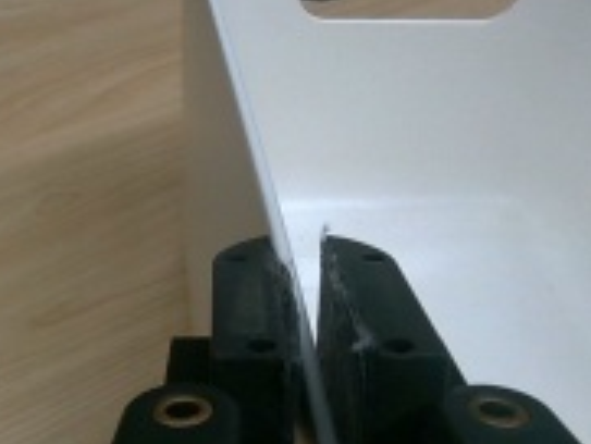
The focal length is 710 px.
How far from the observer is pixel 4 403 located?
232 millimetres

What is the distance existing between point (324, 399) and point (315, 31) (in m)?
0.219

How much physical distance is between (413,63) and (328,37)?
3.7 centimetres

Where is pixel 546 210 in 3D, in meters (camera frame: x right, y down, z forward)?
(0.107, -0.004, 0.316)

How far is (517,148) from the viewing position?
1.037 feet

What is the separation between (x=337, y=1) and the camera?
0.478 meters

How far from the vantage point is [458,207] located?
0.320m

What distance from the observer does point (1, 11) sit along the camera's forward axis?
0.419 m

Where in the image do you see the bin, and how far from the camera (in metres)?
[586, 194], 0.305 metres

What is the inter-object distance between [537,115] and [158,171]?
0.549ft

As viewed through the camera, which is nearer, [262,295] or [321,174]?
[262,295]

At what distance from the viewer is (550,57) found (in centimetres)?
30.0

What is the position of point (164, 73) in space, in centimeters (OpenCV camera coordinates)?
(-7.2, -8.1, 39.1)

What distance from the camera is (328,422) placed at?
8.3cm

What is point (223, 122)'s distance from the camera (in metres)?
0.165

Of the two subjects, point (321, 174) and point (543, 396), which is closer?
point (543, 396)

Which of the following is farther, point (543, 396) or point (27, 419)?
point (543, 396)
